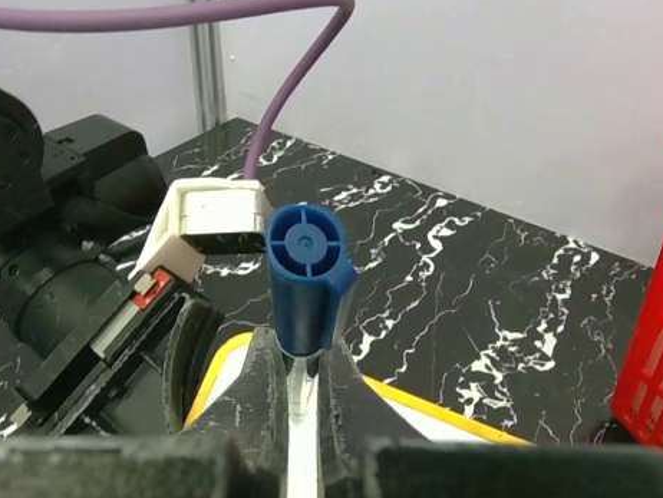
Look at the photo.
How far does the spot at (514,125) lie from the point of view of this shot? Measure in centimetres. The camera is 61.9 cm from the spot at (514,125).
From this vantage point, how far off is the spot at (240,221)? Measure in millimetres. Close to 270 mm.
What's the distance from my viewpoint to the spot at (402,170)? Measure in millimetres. Roughly 730 mm from the viewpoint.
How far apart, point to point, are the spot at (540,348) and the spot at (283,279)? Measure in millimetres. Roughly 465 mm.
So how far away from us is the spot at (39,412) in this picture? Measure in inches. Looks like 9.7 in.
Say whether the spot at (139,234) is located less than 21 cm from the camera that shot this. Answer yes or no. no
